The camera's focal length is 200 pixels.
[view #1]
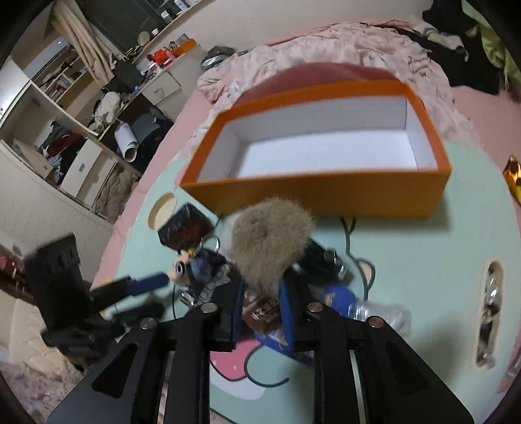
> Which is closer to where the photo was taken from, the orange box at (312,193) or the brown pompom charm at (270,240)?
brown pompom charm
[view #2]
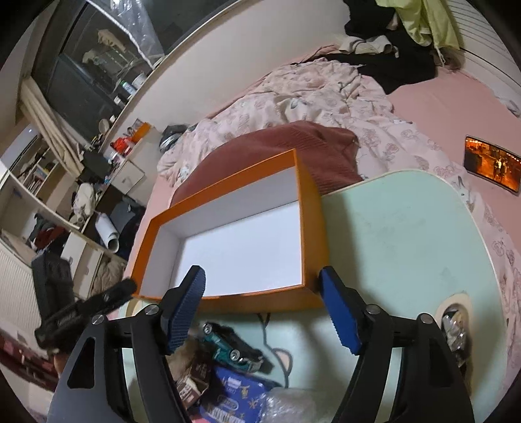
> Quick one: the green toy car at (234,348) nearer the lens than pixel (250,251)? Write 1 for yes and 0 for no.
1
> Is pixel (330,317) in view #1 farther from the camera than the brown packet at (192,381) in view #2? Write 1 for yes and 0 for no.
0
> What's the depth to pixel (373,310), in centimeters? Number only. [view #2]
6.9
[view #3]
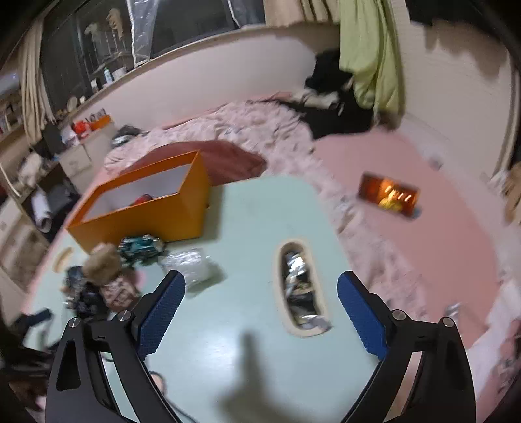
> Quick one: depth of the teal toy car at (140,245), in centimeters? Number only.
21.9
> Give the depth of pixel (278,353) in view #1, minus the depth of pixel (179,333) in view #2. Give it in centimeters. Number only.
6.6
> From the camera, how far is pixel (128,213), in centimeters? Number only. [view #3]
20.6
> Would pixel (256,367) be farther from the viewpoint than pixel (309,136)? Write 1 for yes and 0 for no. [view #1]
0
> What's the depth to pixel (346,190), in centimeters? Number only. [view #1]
13.8
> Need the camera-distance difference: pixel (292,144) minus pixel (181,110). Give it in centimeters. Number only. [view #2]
-78.8
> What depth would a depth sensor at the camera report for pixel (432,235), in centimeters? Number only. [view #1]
11.9
